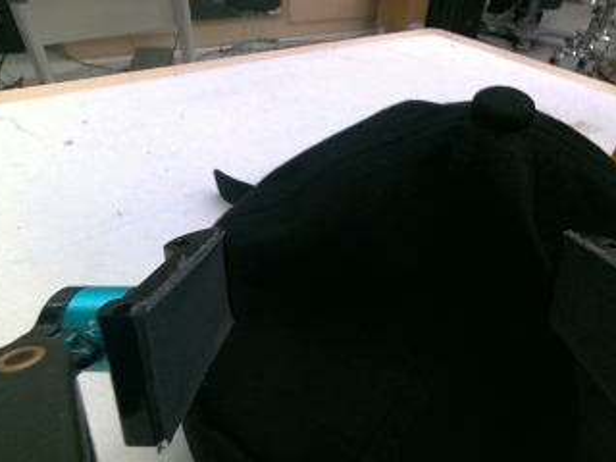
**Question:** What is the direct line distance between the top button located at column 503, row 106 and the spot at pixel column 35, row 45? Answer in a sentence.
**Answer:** Between the top button located at column 503, row 106 and the spot at pixel column 35, row 45, the distance is 74 inches.

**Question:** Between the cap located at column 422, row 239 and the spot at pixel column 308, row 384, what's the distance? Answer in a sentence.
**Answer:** The real-world distance between the cap located at column 422, row 239 and the spot at pixel column 308, row 384 is approximately 2 inches.

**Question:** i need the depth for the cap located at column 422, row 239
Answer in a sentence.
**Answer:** The camera sees the cap located at column 422, row 239 at a depth of 5 inches.

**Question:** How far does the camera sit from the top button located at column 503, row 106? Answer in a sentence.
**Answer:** Looking through the camera, the top button located at column 503, row 106 is about 4 inches away.

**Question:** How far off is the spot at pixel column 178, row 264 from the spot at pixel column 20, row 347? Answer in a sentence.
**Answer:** A straight line from the spot at pixel column 20, row 347 to the spot at pixel column 178, row 264 would be 1 inch long.

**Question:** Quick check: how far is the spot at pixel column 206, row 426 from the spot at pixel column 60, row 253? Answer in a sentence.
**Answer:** The segment joining the spot at pixel column 206, row 426 and the spot at pixel column 60, row 253 has a length of 6 inches.

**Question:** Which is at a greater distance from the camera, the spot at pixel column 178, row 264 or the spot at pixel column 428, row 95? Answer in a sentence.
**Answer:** Between the spot at pixel column 178, row 264 and the spot at pixel column 428, row 95, the one lying at greater depth is the spot at pixel column 428, row 95.

